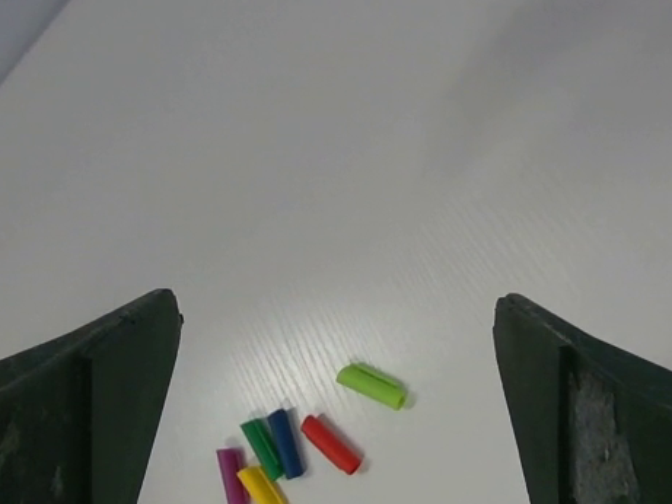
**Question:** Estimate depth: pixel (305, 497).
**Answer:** approximately 13.9 inches

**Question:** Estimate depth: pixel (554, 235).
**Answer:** approximately 11.6 inches

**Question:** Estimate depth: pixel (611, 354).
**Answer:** approximately 3.9 inches

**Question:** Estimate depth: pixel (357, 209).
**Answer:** approximately 14.1 inches

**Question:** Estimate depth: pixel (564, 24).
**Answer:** approximately 12.0 inches

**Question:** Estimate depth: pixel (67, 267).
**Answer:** approximately 19.6 inches

